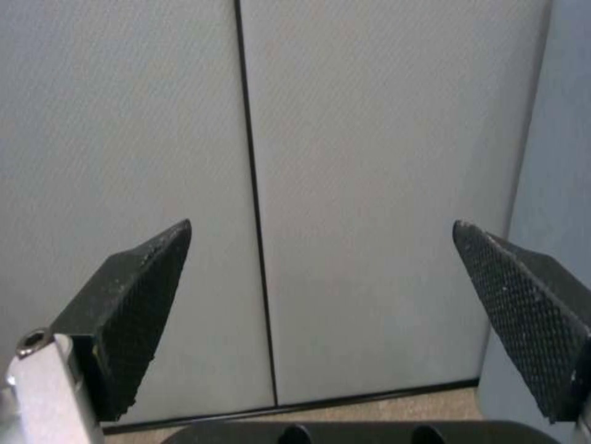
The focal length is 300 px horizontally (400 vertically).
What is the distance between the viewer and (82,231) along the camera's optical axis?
1.495 feet

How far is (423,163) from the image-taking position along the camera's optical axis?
45.9cm

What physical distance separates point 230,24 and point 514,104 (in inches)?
16.25

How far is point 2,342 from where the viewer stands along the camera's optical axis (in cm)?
51.3

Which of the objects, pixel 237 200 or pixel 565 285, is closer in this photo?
pixel 565 285

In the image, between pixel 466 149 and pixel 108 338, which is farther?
pixel 466 149

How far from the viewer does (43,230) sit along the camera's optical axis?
45.0 cm

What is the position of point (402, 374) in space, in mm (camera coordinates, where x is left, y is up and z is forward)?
(-221, -241, 620)

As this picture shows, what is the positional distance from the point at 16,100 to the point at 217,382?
457 mm

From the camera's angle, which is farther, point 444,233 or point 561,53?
point 444,233

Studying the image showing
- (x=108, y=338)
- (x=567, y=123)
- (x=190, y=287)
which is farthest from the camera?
(x=190, y=287)

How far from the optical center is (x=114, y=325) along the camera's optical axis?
0.07 meters

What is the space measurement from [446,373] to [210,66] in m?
0.63

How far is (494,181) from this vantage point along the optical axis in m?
0.48

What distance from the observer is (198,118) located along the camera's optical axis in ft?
1.35

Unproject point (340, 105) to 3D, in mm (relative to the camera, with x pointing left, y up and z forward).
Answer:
(-61, 120, 420)

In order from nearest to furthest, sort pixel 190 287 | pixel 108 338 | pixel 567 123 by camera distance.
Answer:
pixel 108 338 → pixel 567 123 → pixel 190 287

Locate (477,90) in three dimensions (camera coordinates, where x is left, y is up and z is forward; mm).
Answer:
(-259, 140, 426)

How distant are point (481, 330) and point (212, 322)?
0.52 metres

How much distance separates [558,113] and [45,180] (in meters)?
0.69

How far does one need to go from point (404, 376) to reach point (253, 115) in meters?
0.50

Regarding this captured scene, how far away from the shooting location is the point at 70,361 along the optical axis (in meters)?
0.07

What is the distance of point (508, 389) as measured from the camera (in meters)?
0.47
